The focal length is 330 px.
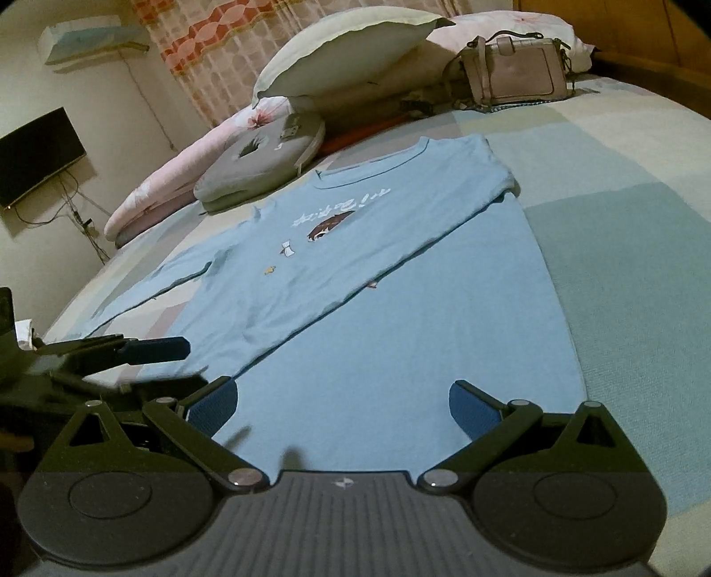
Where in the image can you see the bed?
(622,187)

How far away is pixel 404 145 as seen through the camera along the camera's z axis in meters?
0.484

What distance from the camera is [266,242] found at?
405mm

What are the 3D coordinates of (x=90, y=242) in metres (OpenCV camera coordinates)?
(-1.596, -0.397, 1.604)

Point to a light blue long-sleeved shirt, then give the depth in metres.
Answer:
(400, 310), 0.205 metres

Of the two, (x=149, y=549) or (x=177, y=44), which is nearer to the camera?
(x=149, y=549)

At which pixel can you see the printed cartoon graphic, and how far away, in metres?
(326, 226), 0.355 metres

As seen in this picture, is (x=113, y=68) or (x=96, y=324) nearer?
(x=96, y=324)

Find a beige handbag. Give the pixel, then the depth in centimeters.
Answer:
[515, 71], 44.7 centimeters

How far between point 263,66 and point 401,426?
2.713 metres

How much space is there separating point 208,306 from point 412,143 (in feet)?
1.292

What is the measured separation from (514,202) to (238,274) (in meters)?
0.293

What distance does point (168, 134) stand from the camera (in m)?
2.250

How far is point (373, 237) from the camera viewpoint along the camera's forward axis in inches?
11.20

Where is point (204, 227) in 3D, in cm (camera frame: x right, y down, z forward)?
(-29.7, -16.4, 64.6)

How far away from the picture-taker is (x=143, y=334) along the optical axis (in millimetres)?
377

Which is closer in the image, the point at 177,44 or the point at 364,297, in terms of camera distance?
the point at 364,297

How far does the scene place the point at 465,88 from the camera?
1.931 feet

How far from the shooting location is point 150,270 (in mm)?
606

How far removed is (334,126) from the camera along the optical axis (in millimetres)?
738

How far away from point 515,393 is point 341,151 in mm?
636
